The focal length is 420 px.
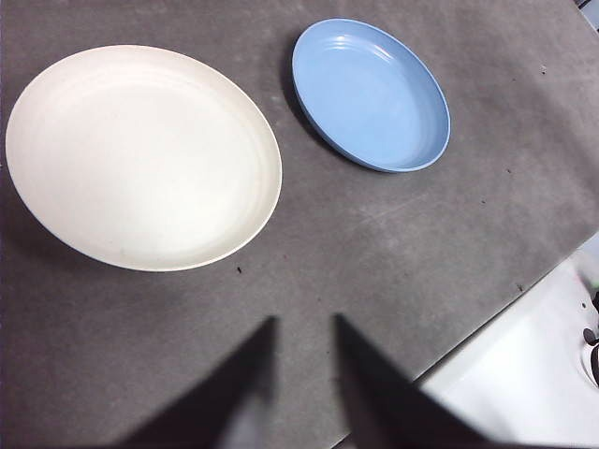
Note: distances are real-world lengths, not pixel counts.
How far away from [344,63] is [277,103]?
116 millimetres

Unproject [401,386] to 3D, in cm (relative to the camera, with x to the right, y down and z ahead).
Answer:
(1.8, 3.1, 8.2)

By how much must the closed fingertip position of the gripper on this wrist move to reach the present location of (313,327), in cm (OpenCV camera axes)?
(0.4, 5.6, 23.2)

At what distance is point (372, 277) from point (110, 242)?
0.23 m

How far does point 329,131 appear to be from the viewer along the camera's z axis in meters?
0.44

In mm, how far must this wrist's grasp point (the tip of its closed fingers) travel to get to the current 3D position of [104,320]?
223

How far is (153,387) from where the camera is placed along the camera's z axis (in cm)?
29.0

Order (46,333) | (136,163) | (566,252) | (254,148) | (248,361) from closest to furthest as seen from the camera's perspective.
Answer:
(248,361) < (46,333) < (136,163) < (254,148) < (566,252)

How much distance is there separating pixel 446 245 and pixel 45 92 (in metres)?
0.39

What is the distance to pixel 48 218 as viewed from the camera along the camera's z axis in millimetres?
286

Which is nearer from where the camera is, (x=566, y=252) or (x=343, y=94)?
(x=343, y=94)

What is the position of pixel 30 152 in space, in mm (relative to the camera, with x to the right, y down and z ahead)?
(-194, -52, 301)

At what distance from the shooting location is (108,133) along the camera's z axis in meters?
0.34

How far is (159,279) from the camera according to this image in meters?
0.32

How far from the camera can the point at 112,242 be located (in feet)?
1.01

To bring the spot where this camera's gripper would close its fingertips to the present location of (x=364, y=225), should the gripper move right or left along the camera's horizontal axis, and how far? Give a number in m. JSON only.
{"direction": "right", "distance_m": 0.056}

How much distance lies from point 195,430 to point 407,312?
0.35m

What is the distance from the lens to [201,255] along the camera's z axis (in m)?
0.33

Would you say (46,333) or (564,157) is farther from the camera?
(564,157)

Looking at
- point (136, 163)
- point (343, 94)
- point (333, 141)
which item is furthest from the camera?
point (343, 94)

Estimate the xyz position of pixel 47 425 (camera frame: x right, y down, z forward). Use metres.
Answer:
(-0.157, 0.122, 0.258)

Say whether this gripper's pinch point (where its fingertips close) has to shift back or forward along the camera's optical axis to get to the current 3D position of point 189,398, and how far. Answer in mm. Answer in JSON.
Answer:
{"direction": "back", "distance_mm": 44}

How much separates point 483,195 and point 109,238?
0.41 metres

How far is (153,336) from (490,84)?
562 millimetres

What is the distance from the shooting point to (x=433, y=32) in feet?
2.00

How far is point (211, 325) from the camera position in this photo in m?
0.32

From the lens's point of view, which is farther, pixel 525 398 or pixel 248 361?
pixel 525 398
